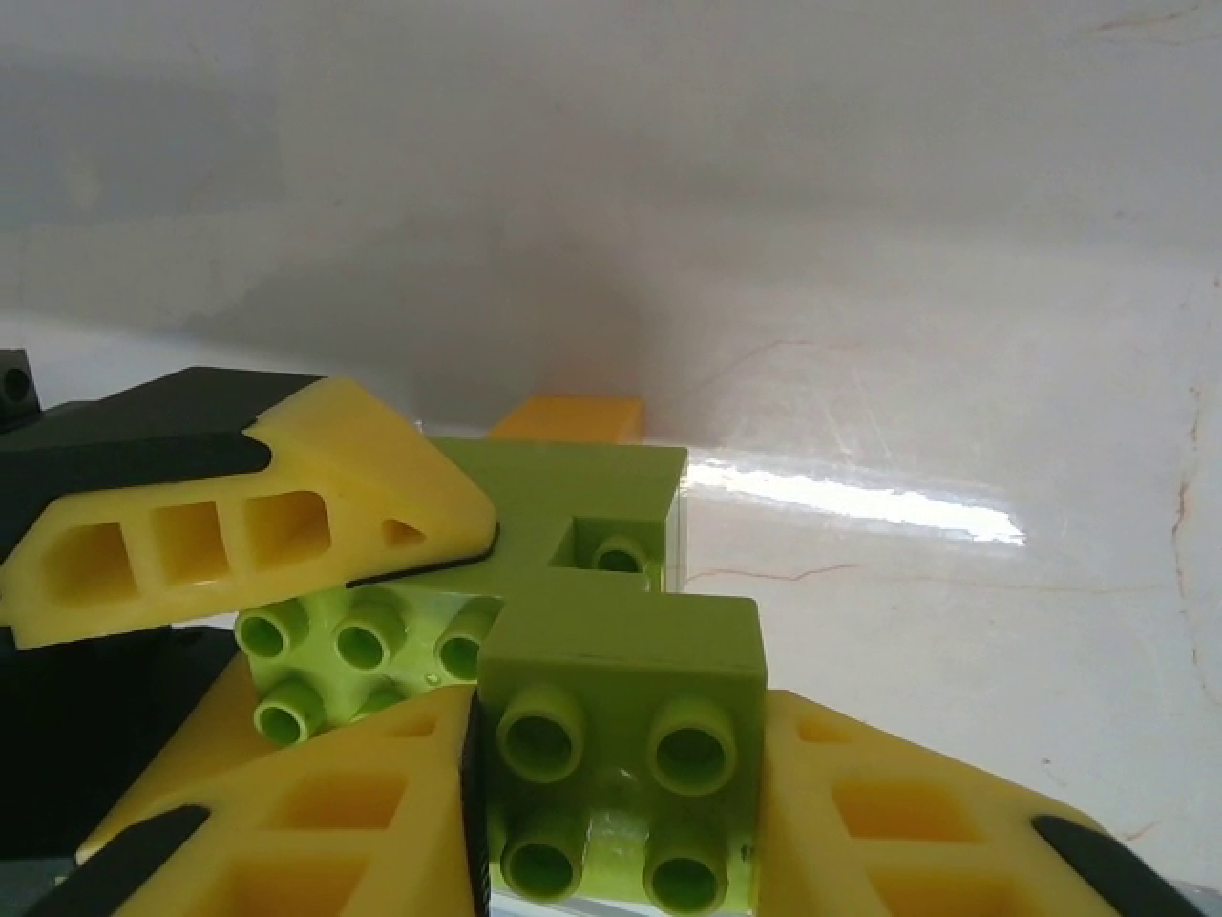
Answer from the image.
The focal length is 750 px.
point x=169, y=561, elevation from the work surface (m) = 0.119
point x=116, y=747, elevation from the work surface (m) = 0.118
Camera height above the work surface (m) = 0.190
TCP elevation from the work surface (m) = 0.117
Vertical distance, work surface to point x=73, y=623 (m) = 0.127
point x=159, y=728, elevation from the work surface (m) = 0.113
